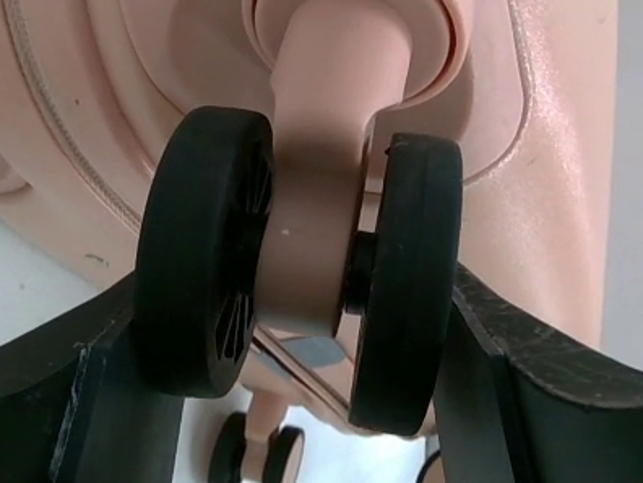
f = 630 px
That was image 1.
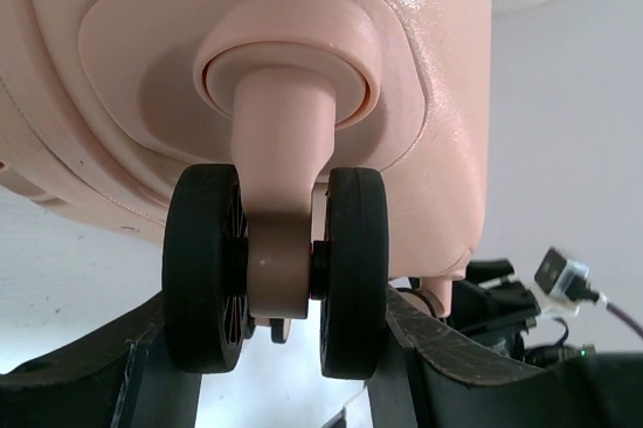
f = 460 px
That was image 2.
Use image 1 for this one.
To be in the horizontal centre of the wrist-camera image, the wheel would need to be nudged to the right.
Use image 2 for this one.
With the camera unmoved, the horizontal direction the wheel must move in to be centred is right.
